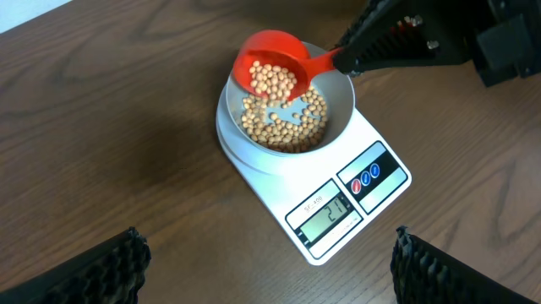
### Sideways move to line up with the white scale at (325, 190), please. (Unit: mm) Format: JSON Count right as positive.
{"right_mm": 57}

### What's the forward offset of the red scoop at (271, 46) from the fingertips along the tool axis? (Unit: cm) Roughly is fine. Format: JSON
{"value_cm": 14}

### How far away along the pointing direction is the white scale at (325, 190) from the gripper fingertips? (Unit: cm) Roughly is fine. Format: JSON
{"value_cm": 17}

